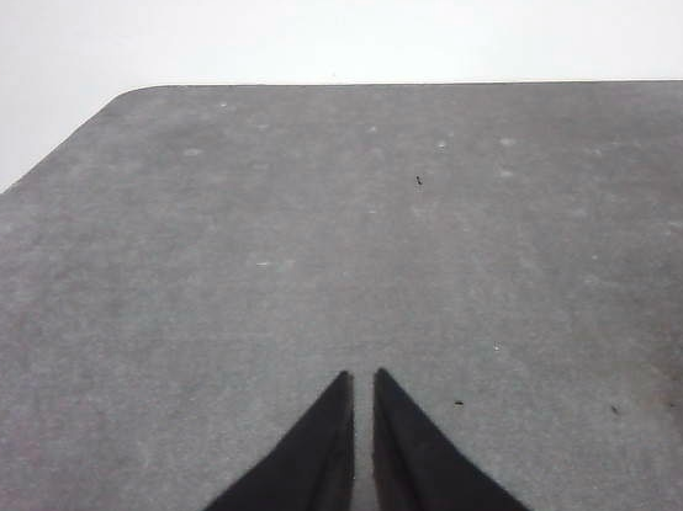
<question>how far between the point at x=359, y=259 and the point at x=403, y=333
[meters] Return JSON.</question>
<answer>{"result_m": 0.077}</answer>
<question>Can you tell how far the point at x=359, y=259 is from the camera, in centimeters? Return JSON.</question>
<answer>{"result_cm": 37.3}</answer>
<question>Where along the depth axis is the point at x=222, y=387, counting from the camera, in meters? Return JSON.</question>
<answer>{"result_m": 0.282}</answer>
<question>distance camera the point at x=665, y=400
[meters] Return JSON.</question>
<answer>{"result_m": 0.265}</answer>
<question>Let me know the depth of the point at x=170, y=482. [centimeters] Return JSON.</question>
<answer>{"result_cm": 23.9}</answer>
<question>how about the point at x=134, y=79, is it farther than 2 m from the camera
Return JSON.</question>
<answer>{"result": false}</answer>
